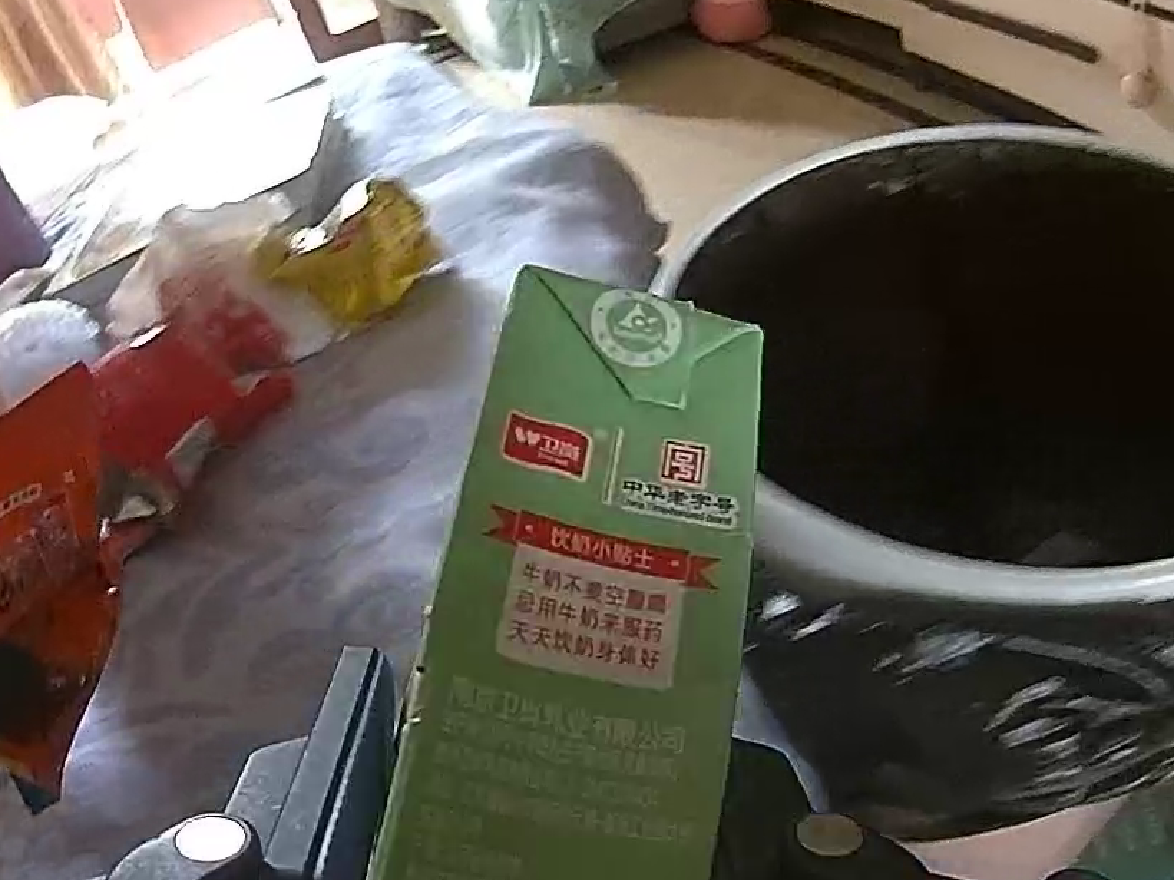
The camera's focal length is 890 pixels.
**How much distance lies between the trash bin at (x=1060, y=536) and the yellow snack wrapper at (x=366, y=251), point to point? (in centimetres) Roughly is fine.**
27

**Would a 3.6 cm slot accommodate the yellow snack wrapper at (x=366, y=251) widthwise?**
No

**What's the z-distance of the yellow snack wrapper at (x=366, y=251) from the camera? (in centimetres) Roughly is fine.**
31

